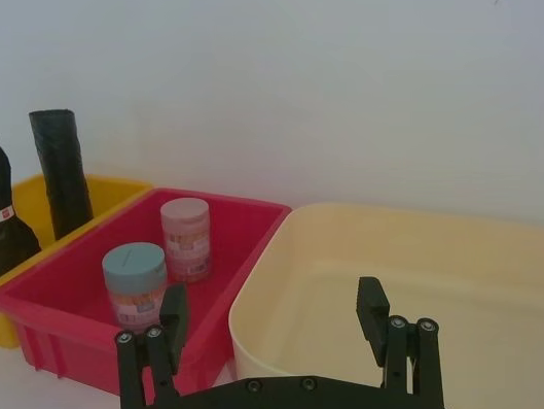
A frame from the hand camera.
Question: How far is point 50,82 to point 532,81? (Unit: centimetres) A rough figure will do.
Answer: About 57 centimetres, straight-line.

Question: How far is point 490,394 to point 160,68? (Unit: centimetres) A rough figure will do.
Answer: About 47 centimetres, straight-line.

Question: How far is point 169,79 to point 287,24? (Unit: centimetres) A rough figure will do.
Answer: About 16 centimetres, straight-line.

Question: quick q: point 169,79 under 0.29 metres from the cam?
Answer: no

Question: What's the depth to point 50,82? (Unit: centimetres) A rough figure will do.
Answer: Depth: 55 centimetres.

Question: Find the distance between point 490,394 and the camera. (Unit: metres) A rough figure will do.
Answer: Around 0.31 metres.

